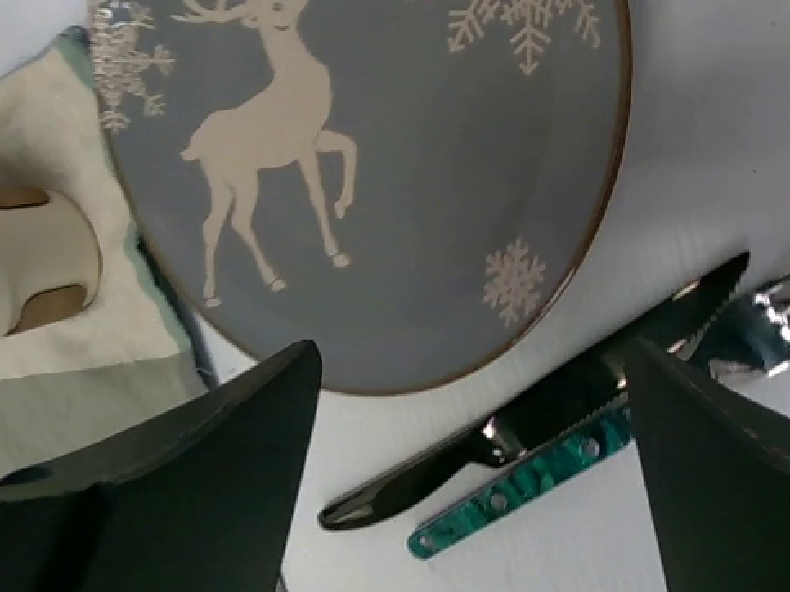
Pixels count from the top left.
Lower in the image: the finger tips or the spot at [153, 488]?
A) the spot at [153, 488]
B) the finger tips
A
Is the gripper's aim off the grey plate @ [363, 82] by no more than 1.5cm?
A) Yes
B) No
B
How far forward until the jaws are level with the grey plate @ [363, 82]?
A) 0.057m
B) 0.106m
B
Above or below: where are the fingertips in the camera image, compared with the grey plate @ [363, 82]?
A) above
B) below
B
